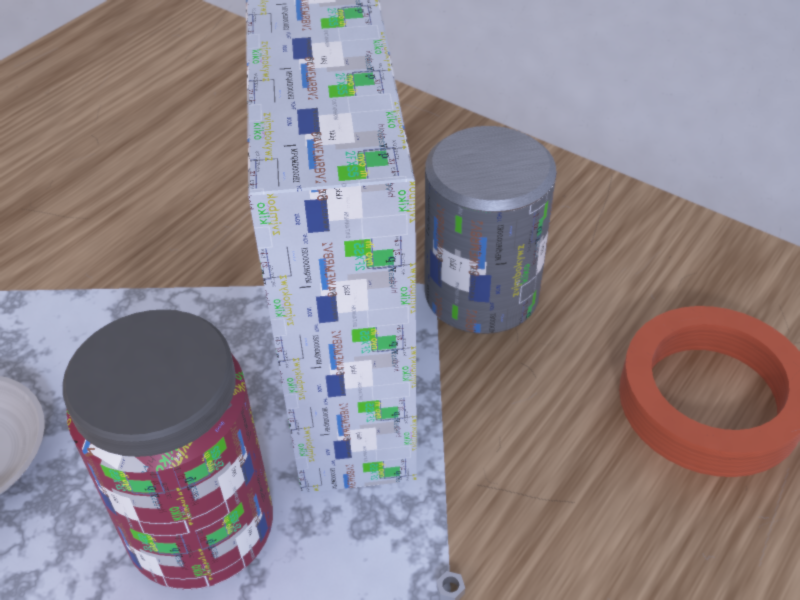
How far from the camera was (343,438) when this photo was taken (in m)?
0.48

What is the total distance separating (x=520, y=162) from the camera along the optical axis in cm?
52.7

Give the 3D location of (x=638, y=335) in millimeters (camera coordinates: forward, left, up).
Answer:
(553, -141, -21)

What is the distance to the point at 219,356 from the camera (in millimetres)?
404

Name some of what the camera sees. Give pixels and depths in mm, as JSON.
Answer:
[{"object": "box", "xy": [335, 236], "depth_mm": 374}, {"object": "can", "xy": [486, 227], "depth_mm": 515}]

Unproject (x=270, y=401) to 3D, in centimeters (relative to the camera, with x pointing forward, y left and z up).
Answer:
(55.4, 7.6, -6.0)

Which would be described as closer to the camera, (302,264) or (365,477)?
(302,264)

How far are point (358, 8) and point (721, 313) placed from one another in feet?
0.94

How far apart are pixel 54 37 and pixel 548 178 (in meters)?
0.52

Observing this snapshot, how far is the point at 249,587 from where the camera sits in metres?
0.47

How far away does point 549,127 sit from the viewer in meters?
1.73

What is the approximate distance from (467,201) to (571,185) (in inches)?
7.77

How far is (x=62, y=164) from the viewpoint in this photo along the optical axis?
70.8cm

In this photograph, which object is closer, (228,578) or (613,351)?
(228,578)

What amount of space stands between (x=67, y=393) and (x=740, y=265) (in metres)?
0.44

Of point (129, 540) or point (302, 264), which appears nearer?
point (302, 264)

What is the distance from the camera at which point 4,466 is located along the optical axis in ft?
1.71

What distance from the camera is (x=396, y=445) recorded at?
487 mm
